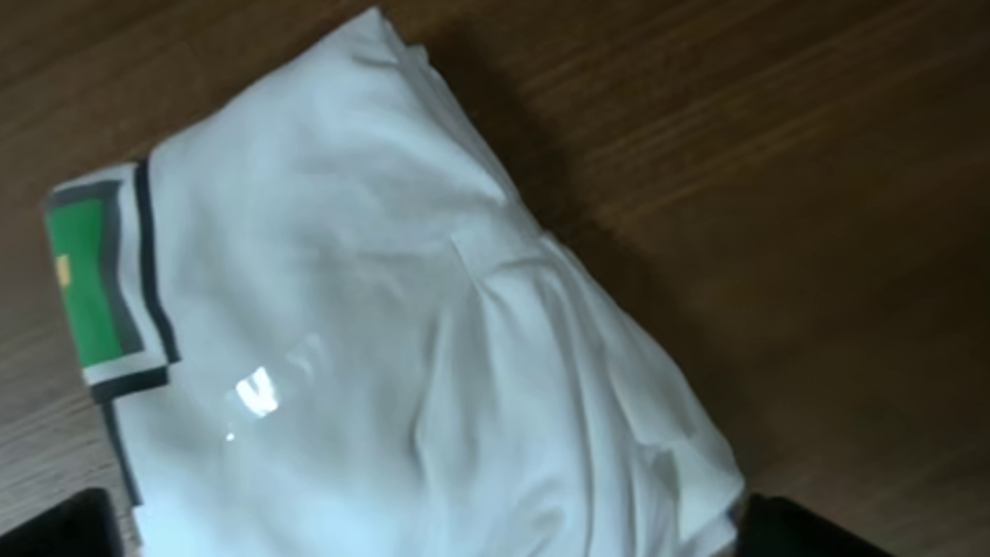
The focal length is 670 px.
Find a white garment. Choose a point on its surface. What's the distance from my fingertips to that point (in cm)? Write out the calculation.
Where the fingertips would meet: pixel (444, 526), depth ≈ 9.5 cm
White garment: pixel (440, 481), depth ≈ 18.3 cm
Ahead = object depth - fingertip depth = 18.3 - 9.5 = 8.8 cm
Right of the fingertips ≈ -0.1 cm
Down from the fingertips ≈ 2.0 cm
Total distance = √(ahead² + right² + down²) = √(8.8² + (-0.1)² + 2.0²) = 9.0 cm
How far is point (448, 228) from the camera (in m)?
0.189
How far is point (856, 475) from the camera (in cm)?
19.1
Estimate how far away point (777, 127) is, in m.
0.207
